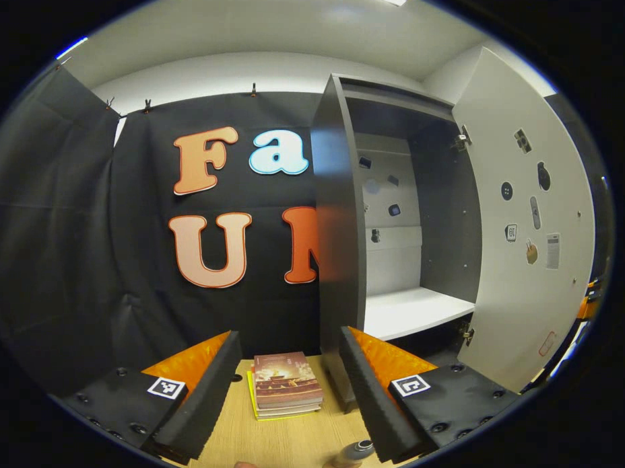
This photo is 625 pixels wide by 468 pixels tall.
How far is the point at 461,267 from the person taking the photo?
13.1 centimetres

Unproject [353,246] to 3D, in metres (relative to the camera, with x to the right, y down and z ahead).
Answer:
(0.019, 0.007, 0.100)

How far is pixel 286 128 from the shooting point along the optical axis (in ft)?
0.71

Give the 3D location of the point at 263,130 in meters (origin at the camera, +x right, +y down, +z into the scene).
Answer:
(-0.051, -0.132, 0.210)

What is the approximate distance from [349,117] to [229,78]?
247 mm

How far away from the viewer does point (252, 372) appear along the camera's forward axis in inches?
5.60

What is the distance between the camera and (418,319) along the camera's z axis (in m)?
0.11

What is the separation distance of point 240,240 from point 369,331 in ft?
0.47

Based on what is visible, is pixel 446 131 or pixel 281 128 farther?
pixel 281 128

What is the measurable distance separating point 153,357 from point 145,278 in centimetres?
11.0

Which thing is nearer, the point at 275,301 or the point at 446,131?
the point at 446,131

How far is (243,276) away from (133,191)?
0.16 metres

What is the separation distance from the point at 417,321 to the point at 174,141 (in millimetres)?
291

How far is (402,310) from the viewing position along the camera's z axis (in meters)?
0.13

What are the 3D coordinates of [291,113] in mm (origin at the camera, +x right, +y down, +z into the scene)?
(-20, -163, 220)

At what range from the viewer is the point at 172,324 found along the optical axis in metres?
0.18

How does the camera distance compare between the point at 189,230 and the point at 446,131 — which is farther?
the point at 189,230

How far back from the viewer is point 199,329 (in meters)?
0.18

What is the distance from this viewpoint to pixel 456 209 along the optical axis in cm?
13.6

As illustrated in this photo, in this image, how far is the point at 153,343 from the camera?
0.16 m

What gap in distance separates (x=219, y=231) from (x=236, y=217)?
0.89 inches
